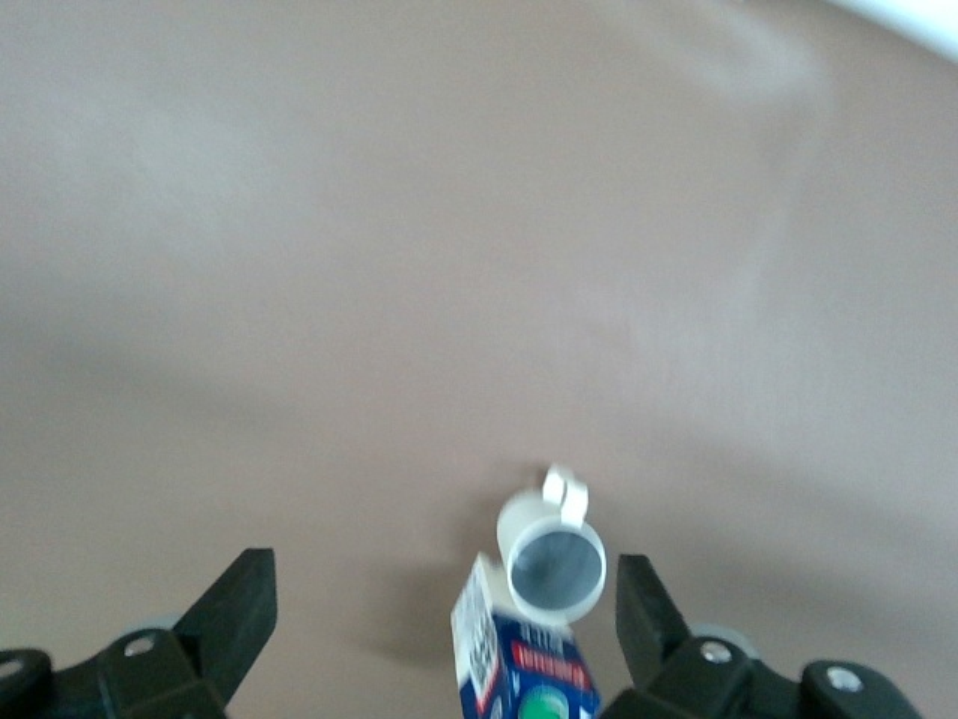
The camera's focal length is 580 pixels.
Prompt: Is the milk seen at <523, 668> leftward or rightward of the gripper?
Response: right

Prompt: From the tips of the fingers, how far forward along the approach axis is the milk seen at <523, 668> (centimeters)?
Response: approximately 23.7 centimeters

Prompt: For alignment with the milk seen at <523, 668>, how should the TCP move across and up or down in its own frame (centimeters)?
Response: 3.8 centimeters to the right, then 17.7 centimeters down

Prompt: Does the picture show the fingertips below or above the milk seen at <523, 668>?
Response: above

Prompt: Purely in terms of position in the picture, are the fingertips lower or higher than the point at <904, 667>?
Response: higher

